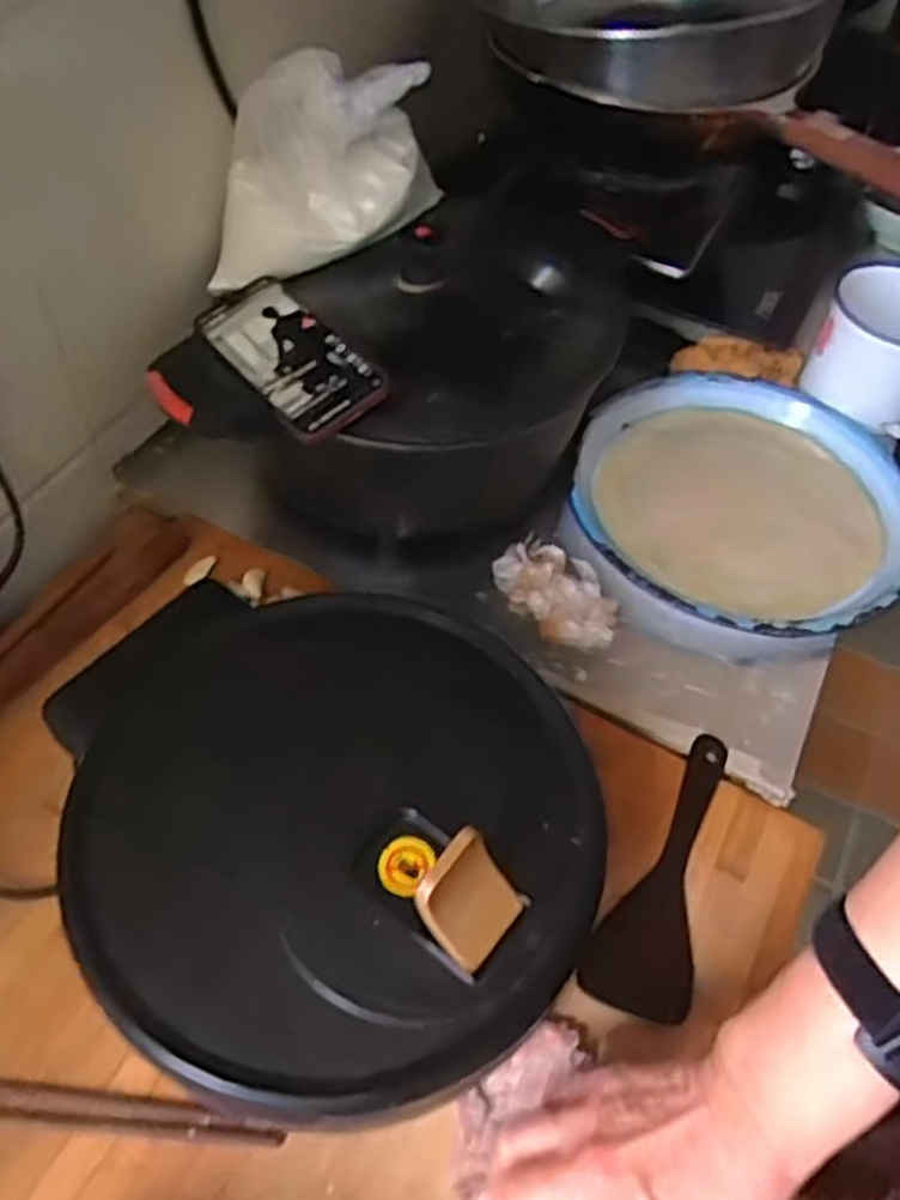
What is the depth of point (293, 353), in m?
0.661
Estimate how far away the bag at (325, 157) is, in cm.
69.1
